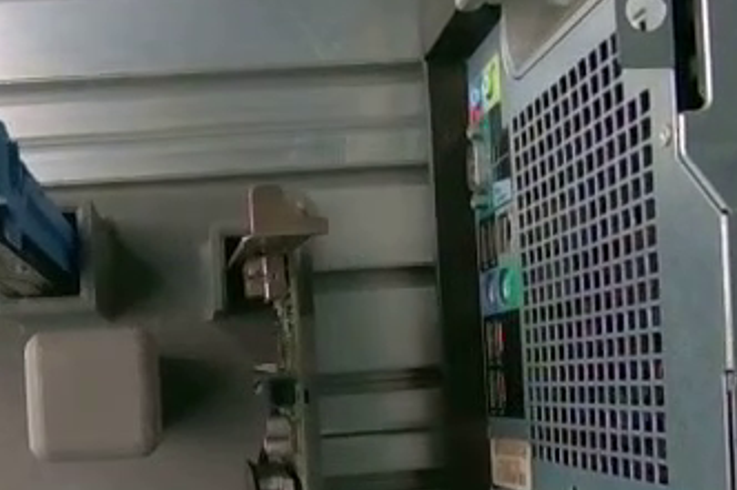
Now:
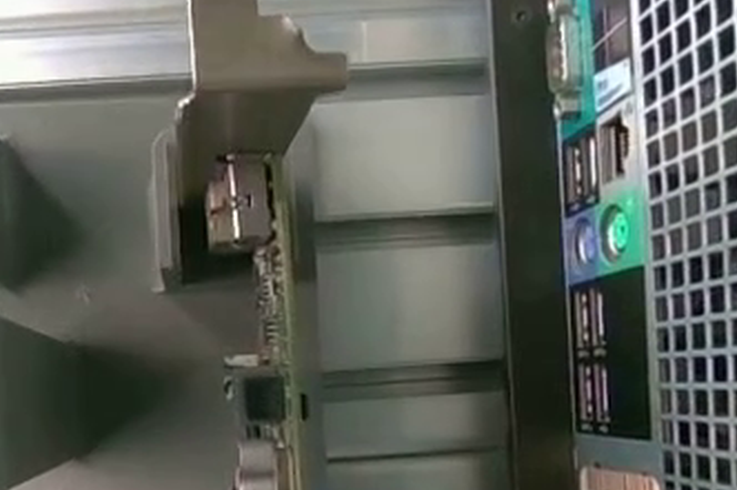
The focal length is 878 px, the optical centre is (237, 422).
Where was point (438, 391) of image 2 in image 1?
[400, 388]
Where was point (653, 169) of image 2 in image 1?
[523, 249]
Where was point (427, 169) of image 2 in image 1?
[390, 236]
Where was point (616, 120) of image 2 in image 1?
[505, 215]
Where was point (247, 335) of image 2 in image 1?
[269, 350]
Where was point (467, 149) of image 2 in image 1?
[418, 222]
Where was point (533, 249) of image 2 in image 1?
[460, 292]
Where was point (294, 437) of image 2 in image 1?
[301, 415]
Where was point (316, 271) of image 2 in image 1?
[313, 307]
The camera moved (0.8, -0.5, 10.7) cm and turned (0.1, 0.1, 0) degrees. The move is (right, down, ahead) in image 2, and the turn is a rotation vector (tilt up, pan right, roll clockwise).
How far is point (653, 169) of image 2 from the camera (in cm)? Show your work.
Same point in image 1: (523, 249)
Lens distortion: small
Without the rotation = (523, 249) rotated by (-0.1, -0.1, 0) degrees = (521, 251)
Disparity in x = 521 - 653 = -132 px
Pixels from centre = 521 - 237 = 284 px
Depth = (focal length * move right - pixels from centre * move ahead) / disparity = (878 * 0.8 - 284 * 10.7) / (-132) = (702.4 - 3038.8) / (-132) = -2336.4 / (-132) = 17.7 cm
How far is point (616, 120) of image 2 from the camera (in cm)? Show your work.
Same point in image 1: (505, 215)
Lens distortion: small
Without the rotation = (505, 215) rotated by (-0.1, -0.1, 0) degrees = (503, 217)
Disparity in x = 503 - 616 = -113 px
Pixels from centre = 503 - 237 = 266 px
Depth = (focal length * move right - pixels from centre * move ahead) / disparity = (878 * 0.8 - 266 * 10.7) / (-113) = (702.4 - 2846.2) / (-113) = -2143.8 / (-113) = 19.0 cm
